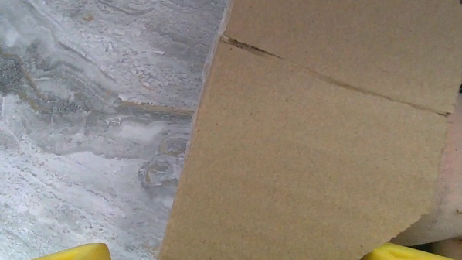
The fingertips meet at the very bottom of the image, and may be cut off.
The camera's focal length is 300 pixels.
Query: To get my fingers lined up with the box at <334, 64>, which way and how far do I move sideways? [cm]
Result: 2.7 cm right
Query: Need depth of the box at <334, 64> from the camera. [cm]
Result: around 7.9 cm
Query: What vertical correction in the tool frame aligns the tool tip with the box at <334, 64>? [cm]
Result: 5.6 cm up
